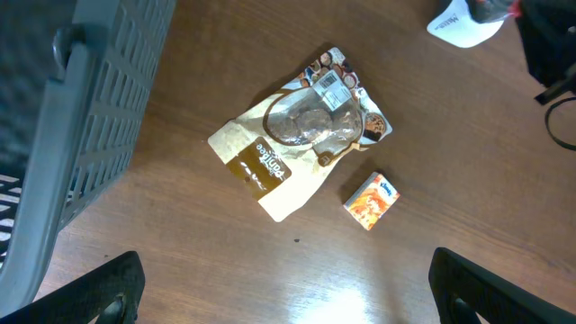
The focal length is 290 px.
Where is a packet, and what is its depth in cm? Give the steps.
Location: (281, 147)
Edge pixels: (242, 180), (365, 91)
Apparent span = sqrt((365 - 242)^2 + (180 - 91)^2) = 152 px
Real span: about 22.2 cm
Distance from the camera = focal length * real span / apparent span = 290 * 22.2 / 152 = 42.4 cm
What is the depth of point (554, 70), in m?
0.29
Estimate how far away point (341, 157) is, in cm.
42.7
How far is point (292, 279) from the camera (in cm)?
45.8
